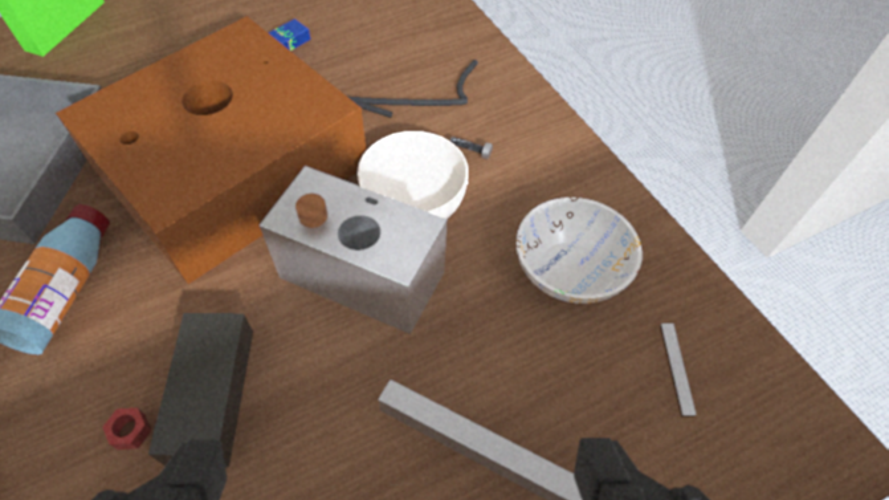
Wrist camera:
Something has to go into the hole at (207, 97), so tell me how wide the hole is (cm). 4.3 centimetres
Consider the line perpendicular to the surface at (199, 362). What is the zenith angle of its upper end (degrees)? 0 deg
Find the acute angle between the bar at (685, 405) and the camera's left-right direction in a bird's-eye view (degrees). 89 deg
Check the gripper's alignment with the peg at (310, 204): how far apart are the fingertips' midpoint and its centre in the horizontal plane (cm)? 23.8 centimetres
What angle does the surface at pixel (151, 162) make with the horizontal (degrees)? 0 deg
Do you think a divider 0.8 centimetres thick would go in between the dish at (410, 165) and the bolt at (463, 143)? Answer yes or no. yes
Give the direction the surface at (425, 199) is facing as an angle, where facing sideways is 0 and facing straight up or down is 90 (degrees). 90 deg
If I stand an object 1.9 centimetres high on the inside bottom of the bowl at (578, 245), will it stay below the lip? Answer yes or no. yes
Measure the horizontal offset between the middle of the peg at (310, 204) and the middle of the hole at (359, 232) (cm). 3.8 centimetres
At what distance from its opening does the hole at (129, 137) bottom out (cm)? 1.0 centimetres
